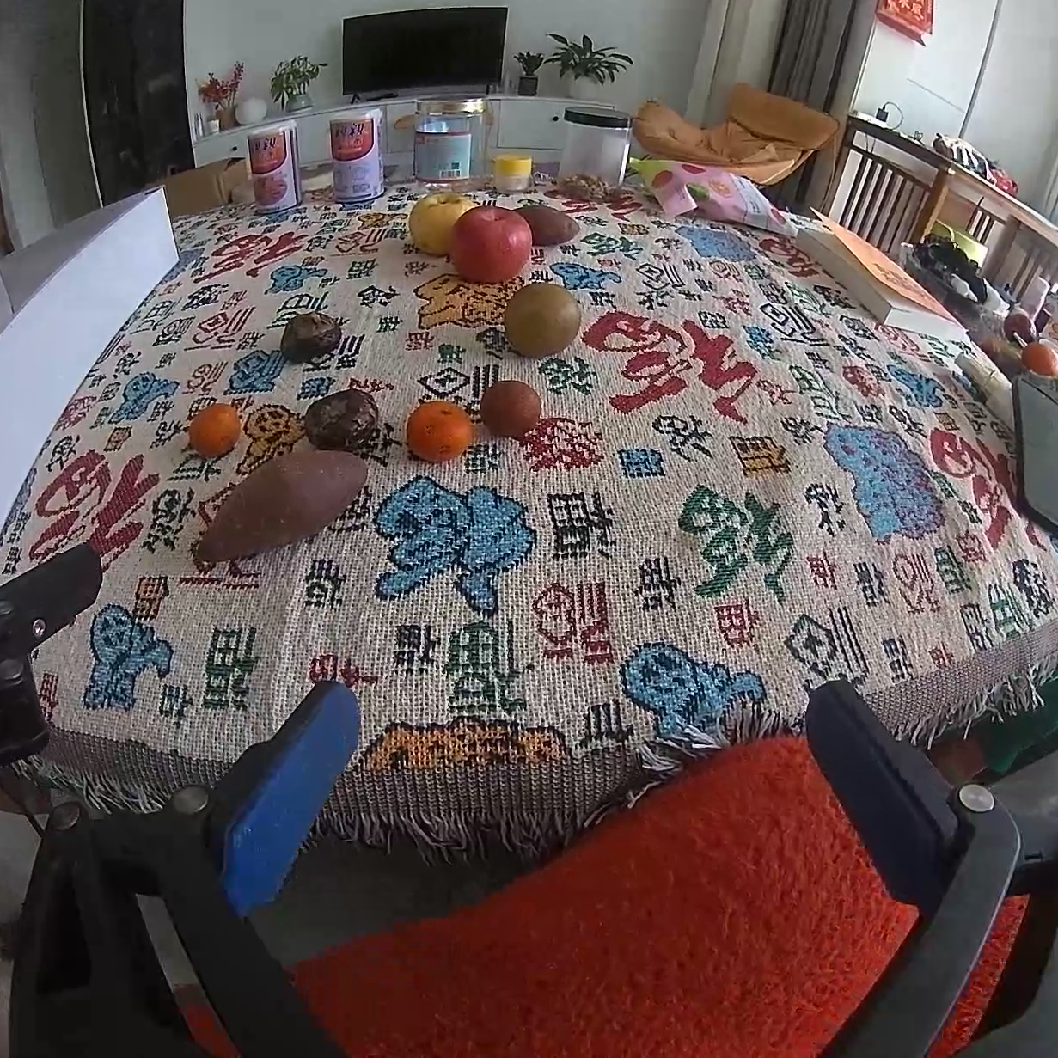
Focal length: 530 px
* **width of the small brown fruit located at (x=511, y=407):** 0.031 m
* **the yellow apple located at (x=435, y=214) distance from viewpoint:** 0.382 m
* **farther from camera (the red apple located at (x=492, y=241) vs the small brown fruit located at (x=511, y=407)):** The red apple
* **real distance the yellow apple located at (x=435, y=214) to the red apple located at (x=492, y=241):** 0.084 m
